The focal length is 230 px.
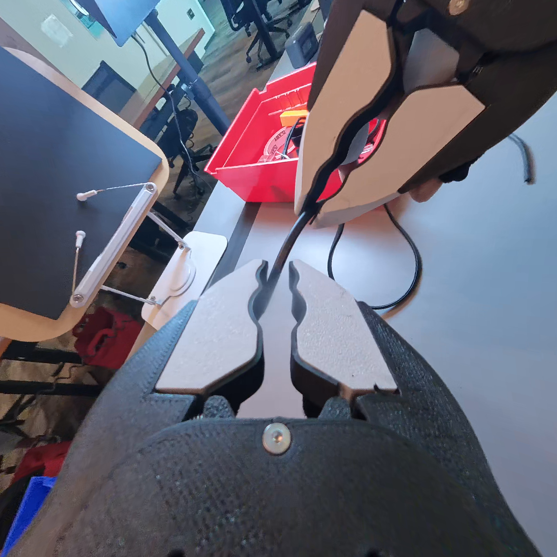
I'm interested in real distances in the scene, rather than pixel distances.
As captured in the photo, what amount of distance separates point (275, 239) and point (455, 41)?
1.067 feet

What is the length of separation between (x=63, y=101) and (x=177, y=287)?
31.9 cm

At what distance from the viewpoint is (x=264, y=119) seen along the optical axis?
1.641ft

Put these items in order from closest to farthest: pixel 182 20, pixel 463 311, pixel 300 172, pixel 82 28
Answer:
pixel 300 172, pixel 463 311, pixel 82 28, pixel 182 20

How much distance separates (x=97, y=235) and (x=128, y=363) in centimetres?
35.9

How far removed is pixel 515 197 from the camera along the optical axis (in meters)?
0.247

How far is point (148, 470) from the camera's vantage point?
45 mm

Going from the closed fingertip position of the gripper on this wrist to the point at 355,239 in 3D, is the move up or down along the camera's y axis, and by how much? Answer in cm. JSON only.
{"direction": "up", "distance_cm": 4.5}

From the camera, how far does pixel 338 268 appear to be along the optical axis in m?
0.320

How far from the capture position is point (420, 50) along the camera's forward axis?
0.107 metres

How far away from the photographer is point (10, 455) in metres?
1.980

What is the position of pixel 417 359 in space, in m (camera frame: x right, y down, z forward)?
(0.043, 0.025, 0.072)

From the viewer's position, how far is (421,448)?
0.052 metres

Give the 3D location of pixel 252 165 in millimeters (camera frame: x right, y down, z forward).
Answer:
(-39, -170, 353)

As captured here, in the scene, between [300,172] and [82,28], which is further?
[82,28]

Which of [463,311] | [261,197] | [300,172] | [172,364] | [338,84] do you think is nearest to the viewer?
[172,364]

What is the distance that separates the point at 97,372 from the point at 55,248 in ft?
6.666

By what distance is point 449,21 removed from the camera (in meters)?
0.086

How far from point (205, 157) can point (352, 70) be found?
2446 mm

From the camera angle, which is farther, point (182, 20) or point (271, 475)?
point (182, 20)

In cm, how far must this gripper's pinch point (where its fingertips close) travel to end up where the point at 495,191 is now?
28.1

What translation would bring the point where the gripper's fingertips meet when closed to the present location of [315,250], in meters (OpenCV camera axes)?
(0.056, -0.034, 0.209)

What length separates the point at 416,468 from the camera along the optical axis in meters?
0.046

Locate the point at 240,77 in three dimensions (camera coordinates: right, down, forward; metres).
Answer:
(-0.488, -2.608, 3.039)

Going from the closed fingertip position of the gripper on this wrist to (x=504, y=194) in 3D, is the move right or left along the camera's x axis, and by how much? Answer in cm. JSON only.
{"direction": "right", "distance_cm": 24.6}

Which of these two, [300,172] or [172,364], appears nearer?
[172,364]

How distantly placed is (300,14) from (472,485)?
439.8cm
